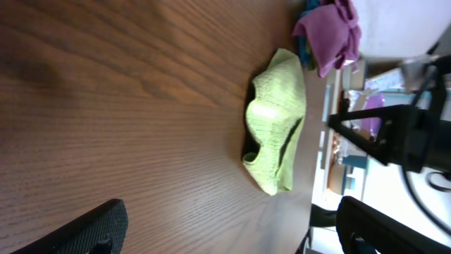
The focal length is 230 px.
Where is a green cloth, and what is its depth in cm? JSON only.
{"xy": [276, 109], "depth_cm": 37.6}
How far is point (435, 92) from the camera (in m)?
0.243
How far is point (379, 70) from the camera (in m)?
1.375
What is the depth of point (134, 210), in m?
0.183
